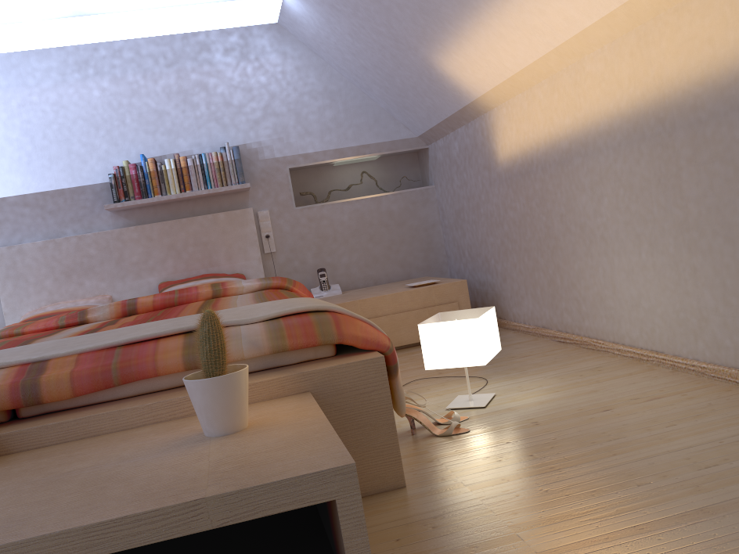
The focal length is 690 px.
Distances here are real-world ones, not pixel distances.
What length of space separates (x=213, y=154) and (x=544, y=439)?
3137 millimetres

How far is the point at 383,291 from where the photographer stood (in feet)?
13.9

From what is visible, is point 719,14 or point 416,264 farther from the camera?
point 416,264

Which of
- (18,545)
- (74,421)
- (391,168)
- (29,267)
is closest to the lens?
(18,545)

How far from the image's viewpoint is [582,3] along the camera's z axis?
2.54 metres

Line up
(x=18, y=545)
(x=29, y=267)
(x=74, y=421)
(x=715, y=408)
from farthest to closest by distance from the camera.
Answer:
(x=29, y=267)
(x=715, y=408)
(x=74, y=421)
(x=18, y=545)

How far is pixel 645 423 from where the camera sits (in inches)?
79.8

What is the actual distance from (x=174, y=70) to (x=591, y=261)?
304cm

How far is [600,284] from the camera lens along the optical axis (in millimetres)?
3003

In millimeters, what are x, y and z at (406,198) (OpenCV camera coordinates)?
(264, -559, 4946)

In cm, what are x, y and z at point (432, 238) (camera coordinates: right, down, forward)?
(45, -28, 499)

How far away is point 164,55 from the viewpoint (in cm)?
459

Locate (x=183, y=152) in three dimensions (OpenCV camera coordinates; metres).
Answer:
(-1.24, -0.83, 4.63)

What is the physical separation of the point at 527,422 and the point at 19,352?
5.15 feet

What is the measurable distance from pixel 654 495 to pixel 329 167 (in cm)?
393

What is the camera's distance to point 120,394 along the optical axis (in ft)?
5.94

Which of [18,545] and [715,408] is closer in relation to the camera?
[18,545]

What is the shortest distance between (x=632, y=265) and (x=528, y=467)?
1.23 m

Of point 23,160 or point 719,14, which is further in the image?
point 23,160

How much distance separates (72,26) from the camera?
14.7ft

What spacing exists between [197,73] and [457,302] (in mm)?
2314

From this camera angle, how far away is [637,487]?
1598 mm

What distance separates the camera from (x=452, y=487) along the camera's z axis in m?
1.79
